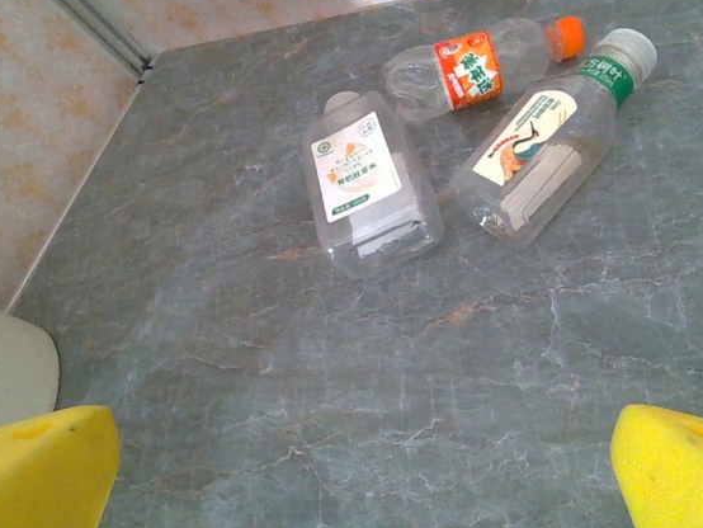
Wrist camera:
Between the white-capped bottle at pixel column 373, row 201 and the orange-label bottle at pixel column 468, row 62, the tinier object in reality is the orange-label bottle.
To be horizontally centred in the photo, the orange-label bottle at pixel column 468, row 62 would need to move left.
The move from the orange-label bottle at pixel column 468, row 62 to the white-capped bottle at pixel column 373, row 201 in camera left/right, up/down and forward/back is 7.3 centimetres to the left, 10.8 centimetres down and 2.6 centimetres back.
